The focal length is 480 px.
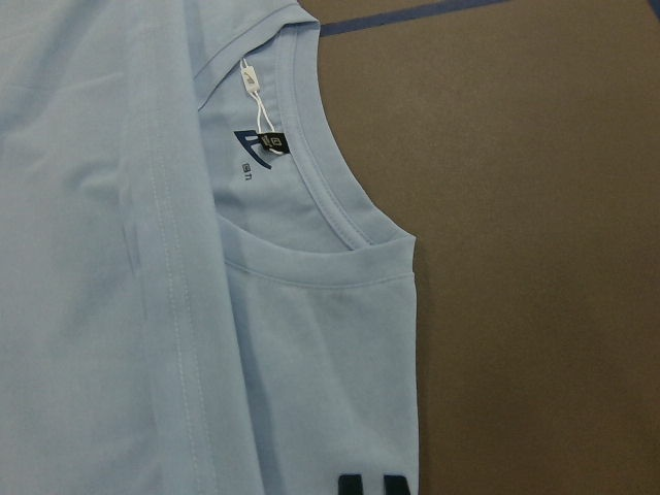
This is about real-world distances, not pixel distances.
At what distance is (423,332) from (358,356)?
0.101ft

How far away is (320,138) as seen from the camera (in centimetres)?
26.2

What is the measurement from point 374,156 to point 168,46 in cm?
15.5

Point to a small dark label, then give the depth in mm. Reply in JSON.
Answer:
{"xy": [269, 141], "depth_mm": 266}

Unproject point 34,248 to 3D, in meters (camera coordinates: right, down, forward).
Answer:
(-0.159, 0.001, 0.256)

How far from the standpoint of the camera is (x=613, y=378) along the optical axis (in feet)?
0.641

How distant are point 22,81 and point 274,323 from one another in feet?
0.804

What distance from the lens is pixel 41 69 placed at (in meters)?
0.315

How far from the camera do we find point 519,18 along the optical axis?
28.3 centimetres

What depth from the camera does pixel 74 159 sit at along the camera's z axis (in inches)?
10.95

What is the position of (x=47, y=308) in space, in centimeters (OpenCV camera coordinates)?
(-14.3, 3.2, 23.9)

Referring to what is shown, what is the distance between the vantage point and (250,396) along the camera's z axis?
0.687 ft

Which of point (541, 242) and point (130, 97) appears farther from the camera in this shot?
point (130, 97)

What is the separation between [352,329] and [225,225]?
8.6 centimetres

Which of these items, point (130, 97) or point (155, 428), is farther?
point (130, 97)

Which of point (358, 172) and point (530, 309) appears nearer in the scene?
point (530, 309)

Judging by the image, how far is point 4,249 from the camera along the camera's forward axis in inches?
10.14

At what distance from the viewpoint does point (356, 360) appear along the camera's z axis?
21.0 cm
